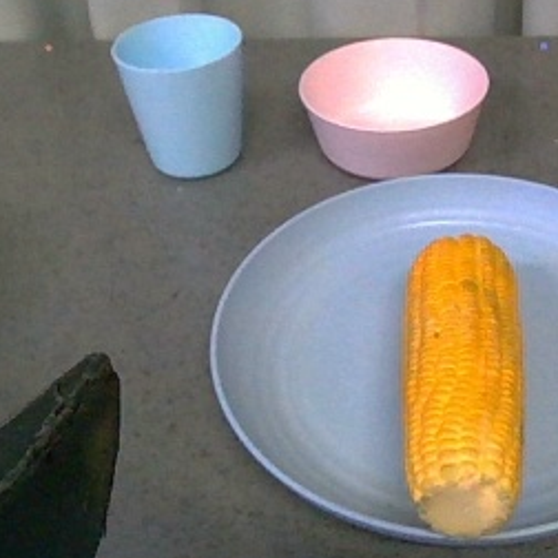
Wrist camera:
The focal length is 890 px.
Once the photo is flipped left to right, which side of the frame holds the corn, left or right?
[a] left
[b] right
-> a
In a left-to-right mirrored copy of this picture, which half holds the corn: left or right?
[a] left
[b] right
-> a
